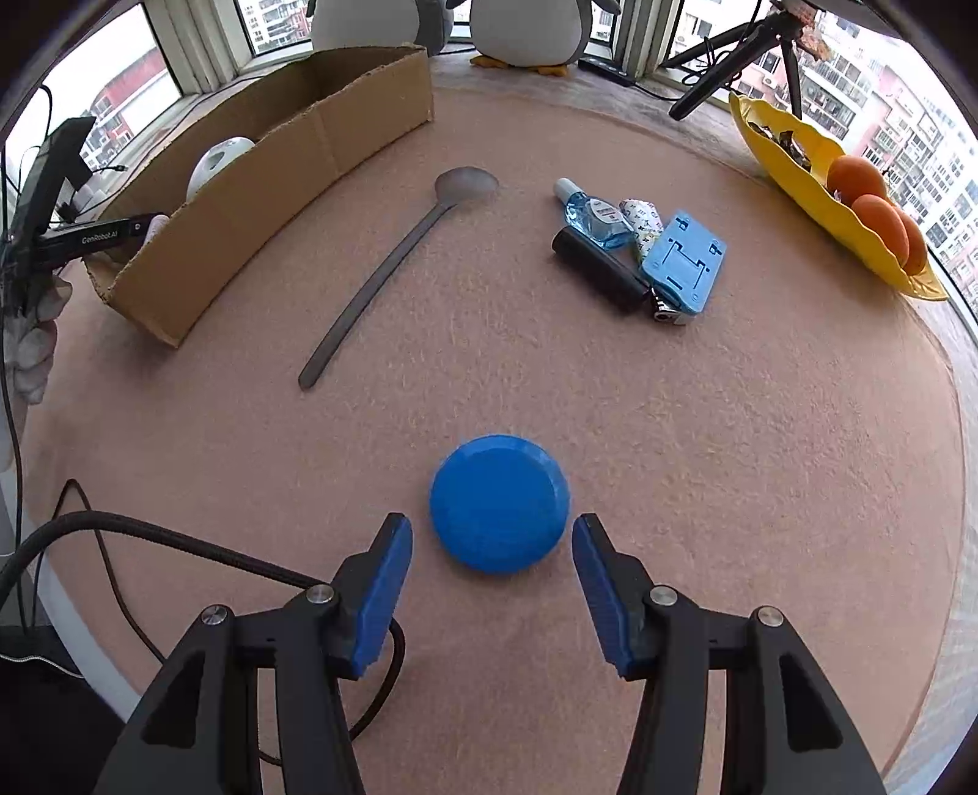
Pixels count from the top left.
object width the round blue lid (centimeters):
5.0
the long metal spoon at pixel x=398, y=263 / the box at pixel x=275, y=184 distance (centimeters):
9.6
